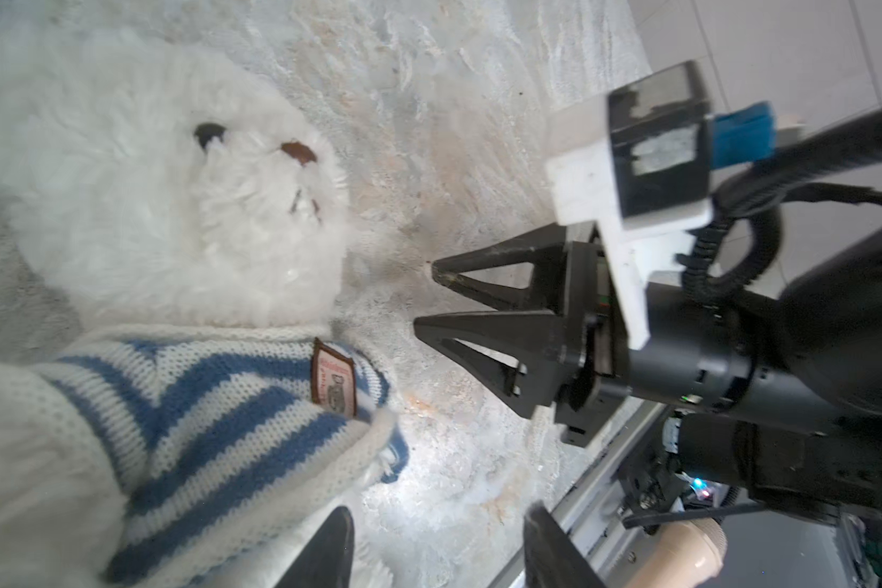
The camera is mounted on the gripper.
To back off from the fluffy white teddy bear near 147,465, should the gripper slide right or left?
Right.
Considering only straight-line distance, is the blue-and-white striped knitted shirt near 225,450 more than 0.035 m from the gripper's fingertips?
Yes.
